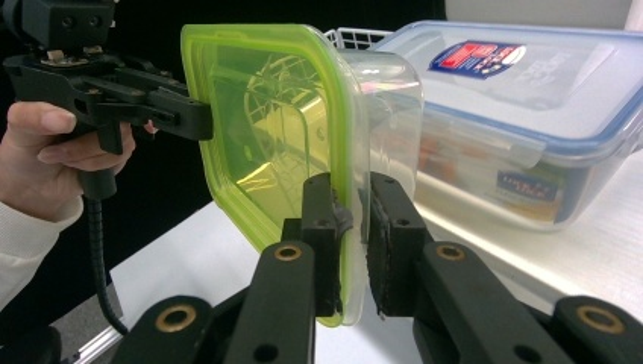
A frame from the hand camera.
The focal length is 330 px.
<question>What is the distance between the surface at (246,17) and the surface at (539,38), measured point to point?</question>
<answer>Approximately 1149 millimeters</answer>
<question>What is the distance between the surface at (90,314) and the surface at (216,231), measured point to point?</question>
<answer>Approximately 1217 millimeters</answer>
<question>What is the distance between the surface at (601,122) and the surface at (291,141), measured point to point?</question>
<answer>Approximately 149 millimeters</answer>
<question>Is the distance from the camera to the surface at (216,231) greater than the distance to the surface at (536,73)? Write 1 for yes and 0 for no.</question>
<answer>1</answer>
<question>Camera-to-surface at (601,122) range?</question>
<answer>Approximately 155 millimeters</answer>
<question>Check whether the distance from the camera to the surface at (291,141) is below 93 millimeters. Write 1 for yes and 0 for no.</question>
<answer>0</answer>
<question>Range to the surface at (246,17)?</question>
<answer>Approximately 1175 millimeters</answer>
